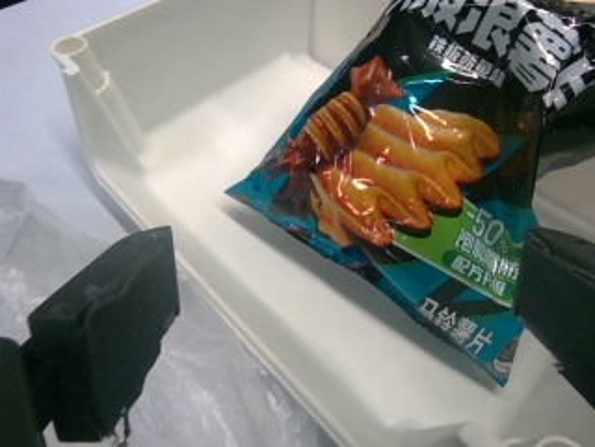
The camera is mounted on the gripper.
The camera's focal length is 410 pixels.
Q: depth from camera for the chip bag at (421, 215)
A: Along the camera's viewing axis, the chip bag at (421, 215) is 0.172 m out.
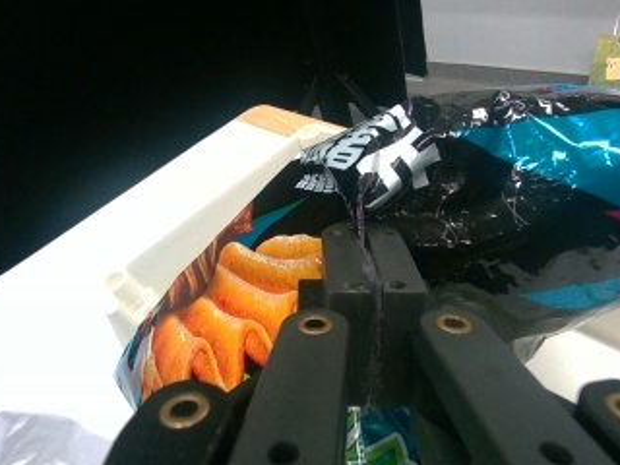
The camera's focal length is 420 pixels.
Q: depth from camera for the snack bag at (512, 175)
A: Along the camera's viewing axis, the snack bag at (512, 175) is 0.095 m out.
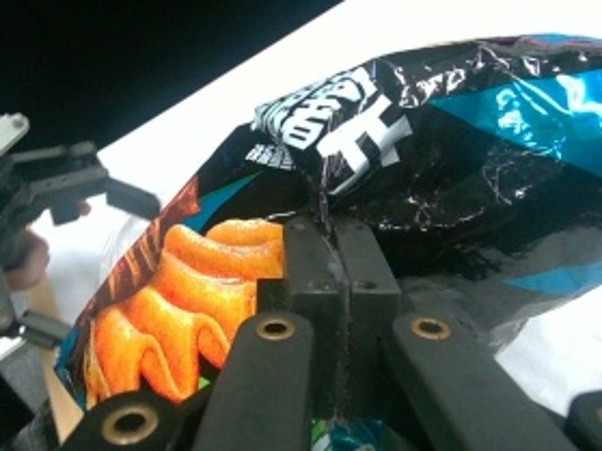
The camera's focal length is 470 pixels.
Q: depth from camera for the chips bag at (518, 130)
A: Along the camera's viewing axis, the chips bag at (518, 130) is 0.096 m out.
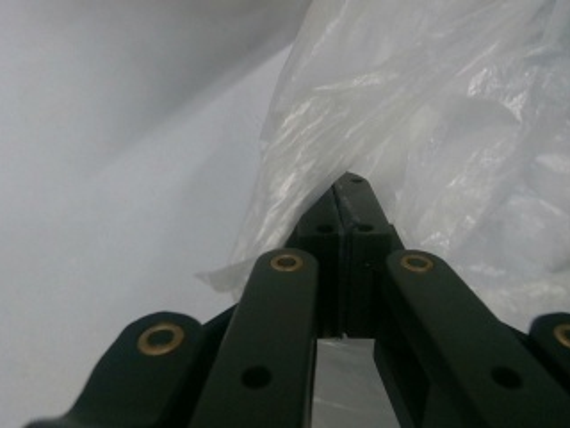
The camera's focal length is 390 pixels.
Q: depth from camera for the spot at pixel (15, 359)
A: Along the camera's viewing axis, the spot at pixel (15, 359) is 0.112 m out.
